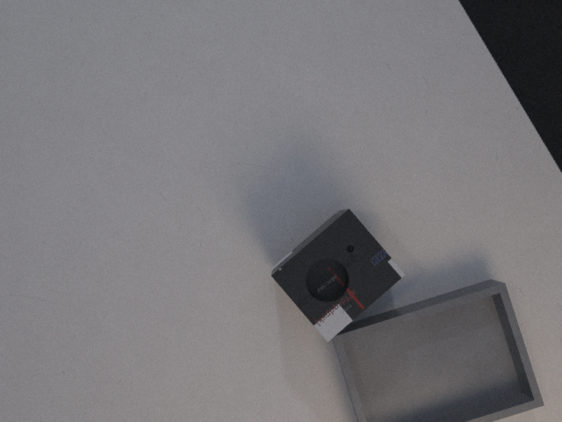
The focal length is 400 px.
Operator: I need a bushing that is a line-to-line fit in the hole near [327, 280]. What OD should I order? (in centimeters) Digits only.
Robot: 3.1
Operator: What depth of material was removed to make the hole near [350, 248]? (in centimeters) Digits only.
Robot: 0.7
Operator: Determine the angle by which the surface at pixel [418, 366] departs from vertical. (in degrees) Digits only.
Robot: 90
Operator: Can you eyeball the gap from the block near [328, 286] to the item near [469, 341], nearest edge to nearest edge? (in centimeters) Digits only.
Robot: 0.9
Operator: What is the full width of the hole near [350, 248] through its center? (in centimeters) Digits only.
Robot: 0.5
